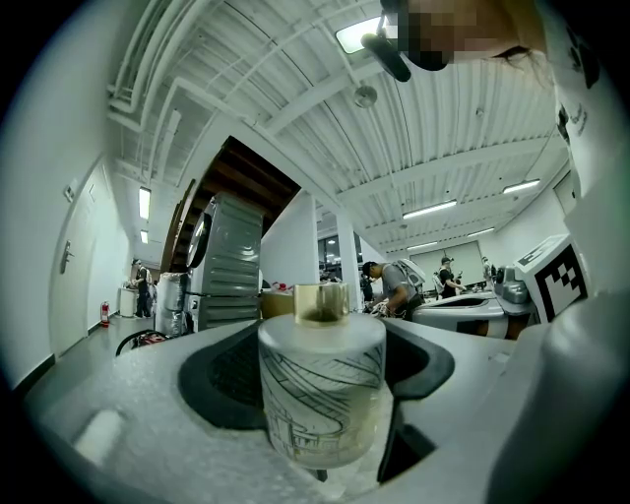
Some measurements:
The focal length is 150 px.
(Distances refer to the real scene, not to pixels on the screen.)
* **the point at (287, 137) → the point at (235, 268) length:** 1.54m.
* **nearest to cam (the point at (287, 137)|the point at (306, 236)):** The point at (287, 137).
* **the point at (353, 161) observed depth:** 1.87m.
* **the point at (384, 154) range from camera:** 1.68m.
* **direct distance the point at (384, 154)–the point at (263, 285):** 2.41m.
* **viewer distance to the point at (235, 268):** 1.05m.
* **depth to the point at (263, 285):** 1.92m.
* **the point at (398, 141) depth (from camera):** 1.50m.
